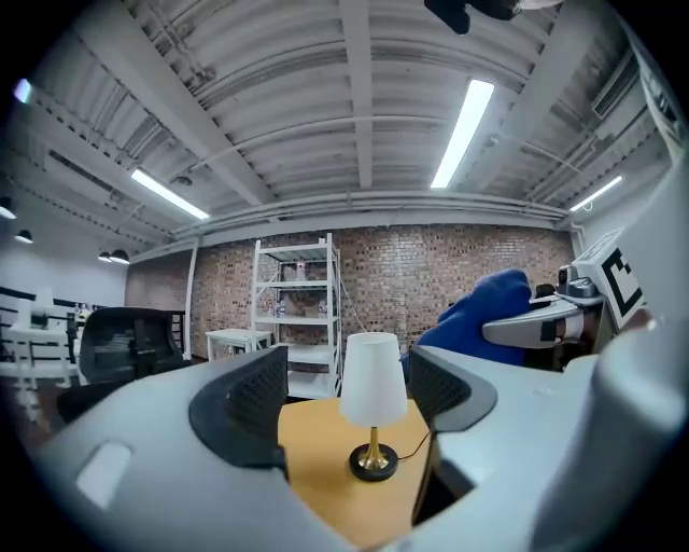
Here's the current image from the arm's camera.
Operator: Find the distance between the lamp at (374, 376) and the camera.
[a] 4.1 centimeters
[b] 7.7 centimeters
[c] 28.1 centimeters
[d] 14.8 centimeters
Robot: c
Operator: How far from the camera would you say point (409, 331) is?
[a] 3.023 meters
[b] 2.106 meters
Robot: b
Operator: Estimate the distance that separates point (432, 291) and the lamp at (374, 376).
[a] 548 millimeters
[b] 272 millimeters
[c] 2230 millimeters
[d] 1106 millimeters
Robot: c
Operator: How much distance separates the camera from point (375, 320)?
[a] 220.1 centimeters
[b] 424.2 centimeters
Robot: a
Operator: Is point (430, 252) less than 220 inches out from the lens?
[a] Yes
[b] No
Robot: a
